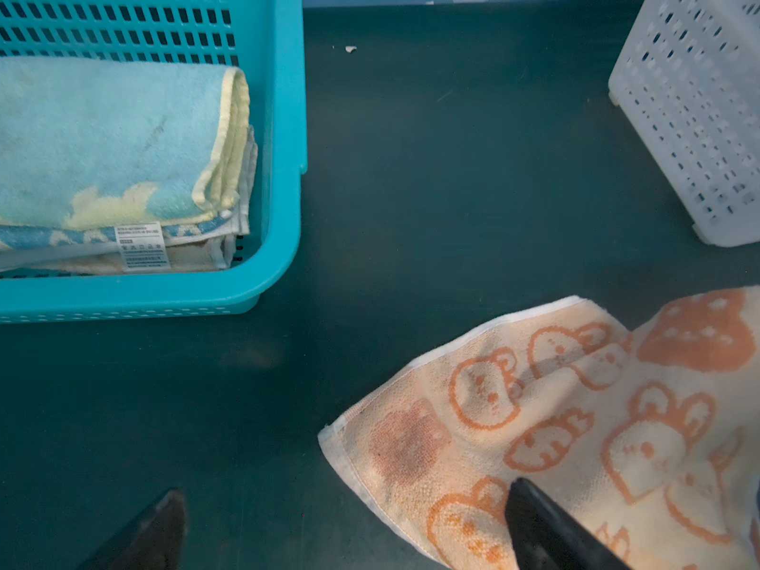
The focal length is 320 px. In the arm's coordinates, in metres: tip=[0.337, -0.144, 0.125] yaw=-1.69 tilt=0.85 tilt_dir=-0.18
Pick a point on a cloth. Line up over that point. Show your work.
Cloth: pixel (66, 143)
Spot straight below the gripper: (329, 463)
Offset right in the image ~ -0.170 m
Offset up in the image ~ 0.178 m
Image right, in the arm's axes = (cos(yaw), sin(yaw)) = (cos(-1.69), sin(-1.69)) = (-0.119, -0.993)
Image up, in the arm's axes = (-sin(yaw), cos(yaw)) = (0.993, -0.119)
Move = offset right * image right + offset up * image up = -0.170 * (-0.119, -0.993) + 0.178 * (0.993, -0.119) = (0.197, 0.148) m
Goal = tip + move = (0.337, -0.144) + (0.197, 0.148) = (0.534, 0.004) m
Distance to move = sqrt(0.197**2 + 0.148**2) = 0.246 m
Lined up already (within 0.02 m)? 0.246 >= 0.02, so no
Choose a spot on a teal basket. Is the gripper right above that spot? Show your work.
Teal basket: pixel (247, 34)
Spot straight below the gripper: (329, 463)
Offset right in the image ~ -0.068 m
Offset up in the image ~ 0.285 m
Image right, in the arm's axes = (cos(yaw), sin(yaw)) = (cos(-1.69), sin(-1.69)) = (-0.119, -0.993)
Image up, in the arm's axes = (-sin(yaw), cos(yaw)) = (0.993, -0.119)
Move = offset right * image right + offset up * image up = -0.068 * (-0.119, -0.993) + 0.285 * (0.993, -0.119) = (0.291, 0.034) m
Goal = tip + move = (0.337, -0.144) + (0.291, 0.034) = (0.628, -0.110) m
Distance to move = sqrt(0.291**2 + 0.034**2) = 0.293 m
Lined up (within 0.02 m)? 0.293 >= 0.02, so no
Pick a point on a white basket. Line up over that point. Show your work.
White basket: pixel (709, 74)
Spot straight below the gripper: (329, 463)
Offset right in the image ~ 0.267 m
Offset up in the image ~ 0.240 m
Image right, in the arm's axes = (cos(yaw), sin(yaw)) = (cos(-1.69), sin(-1.69)) = (-0.119, -0.993)
Image up, in the arm's axes = (-sin(yaw), cos(yaw)) = (0.993, -0.119)
Move = offset right * image right + offset up * image up = 0.267 * (-0.119, -0.993) + 0.240 * (0.993, -0.119) = (0.207, -0.294) m
Goal = tip + move = (0.337, -0.144) + (0.207, -0.294) = (0.544, -0.438) m
Distance to move = sqrt(0.207**2 + (-0.294)**2) = 0.360 m
Lined up already (within 0.02 m)? 0.360 >= 0.02, so no
